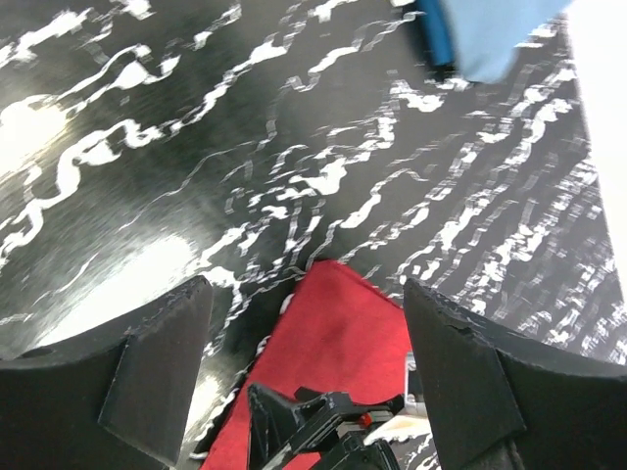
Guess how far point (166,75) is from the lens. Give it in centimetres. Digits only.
29.0

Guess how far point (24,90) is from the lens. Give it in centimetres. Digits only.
25.1

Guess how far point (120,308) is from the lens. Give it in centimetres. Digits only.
30.5

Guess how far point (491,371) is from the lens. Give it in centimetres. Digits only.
7.7

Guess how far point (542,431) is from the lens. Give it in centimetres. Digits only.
6.0

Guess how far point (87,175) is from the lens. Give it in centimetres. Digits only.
27.7

